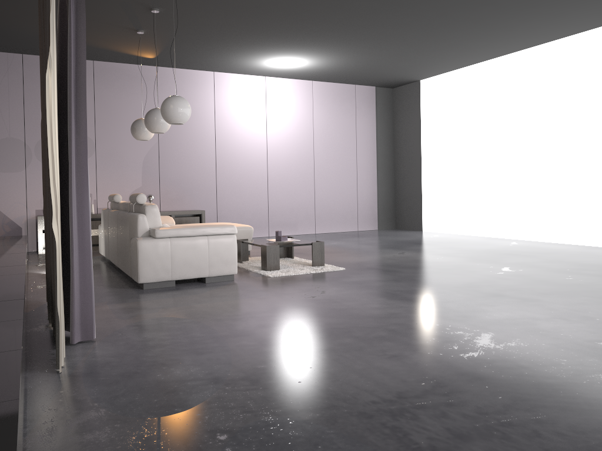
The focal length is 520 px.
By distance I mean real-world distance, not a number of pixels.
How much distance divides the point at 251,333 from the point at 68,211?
1378 millimetres

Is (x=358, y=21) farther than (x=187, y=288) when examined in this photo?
Yes

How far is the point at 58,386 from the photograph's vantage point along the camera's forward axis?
2318 millimetres

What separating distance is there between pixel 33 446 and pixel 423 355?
1761 mm

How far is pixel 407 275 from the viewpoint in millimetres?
5122

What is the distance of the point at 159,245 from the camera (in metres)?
4.64

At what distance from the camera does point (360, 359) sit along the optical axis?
2606 mm

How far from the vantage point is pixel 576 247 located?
281 inches

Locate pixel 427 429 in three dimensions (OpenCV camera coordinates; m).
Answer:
(0.44, 0.81, 1.83)

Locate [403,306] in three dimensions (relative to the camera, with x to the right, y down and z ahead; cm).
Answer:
(74, 77, 374)

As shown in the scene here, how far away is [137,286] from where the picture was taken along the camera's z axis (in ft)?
15.7

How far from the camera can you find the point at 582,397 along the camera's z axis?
6.81 feet

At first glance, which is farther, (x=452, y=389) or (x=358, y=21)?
(x=358, y=21)

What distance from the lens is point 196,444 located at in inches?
68.9

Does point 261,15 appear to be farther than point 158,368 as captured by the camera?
Yes

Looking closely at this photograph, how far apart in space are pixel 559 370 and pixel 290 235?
7.71 metres

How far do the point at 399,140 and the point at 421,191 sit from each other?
126cm

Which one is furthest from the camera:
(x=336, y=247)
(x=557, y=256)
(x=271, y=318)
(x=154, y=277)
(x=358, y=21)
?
(x=336, y=247)

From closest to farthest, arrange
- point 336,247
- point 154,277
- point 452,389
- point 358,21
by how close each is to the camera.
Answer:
point 452,389 < point 154,277 < point 358,21 < point 336,247

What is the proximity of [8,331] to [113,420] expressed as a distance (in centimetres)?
59

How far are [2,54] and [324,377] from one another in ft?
25.1

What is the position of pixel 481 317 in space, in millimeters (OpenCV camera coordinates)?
(1170, 768, 3380)

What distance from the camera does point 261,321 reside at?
134 inches
